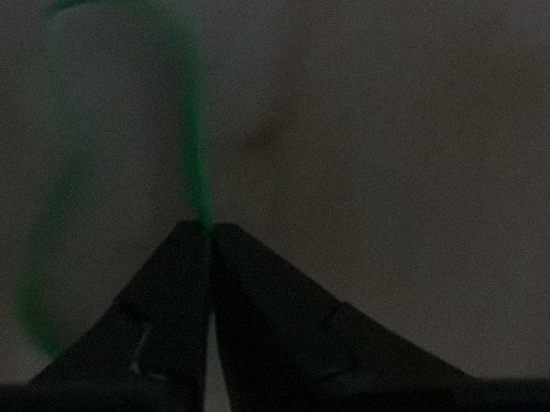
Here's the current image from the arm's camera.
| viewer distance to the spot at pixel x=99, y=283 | 107 mm |
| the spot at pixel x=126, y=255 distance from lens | 107 mm |
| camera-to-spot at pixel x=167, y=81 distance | 105 mm |
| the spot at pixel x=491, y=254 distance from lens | 115 mm |
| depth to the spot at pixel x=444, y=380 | 63 mm |
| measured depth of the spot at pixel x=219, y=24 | 105 mm |
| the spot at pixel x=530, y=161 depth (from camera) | 114 mm |
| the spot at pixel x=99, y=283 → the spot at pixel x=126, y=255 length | 7 mm |
